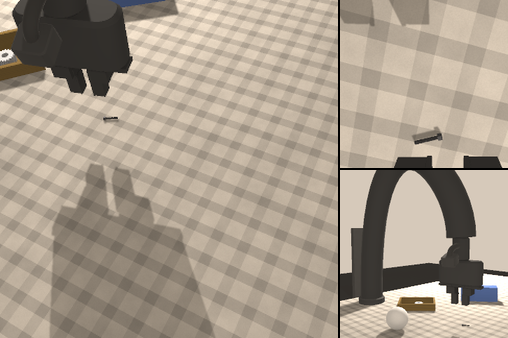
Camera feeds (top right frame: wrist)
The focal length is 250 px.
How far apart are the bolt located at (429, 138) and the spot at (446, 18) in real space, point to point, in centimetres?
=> 7.9cm
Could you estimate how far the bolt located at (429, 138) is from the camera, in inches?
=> 6.8in
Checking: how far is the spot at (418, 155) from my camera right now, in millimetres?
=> 179mm
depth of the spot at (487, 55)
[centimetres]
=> 16.3cm
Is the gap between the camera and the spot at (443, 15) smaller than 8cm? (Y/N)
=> N
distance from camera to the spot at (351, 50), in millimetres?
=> 170mm
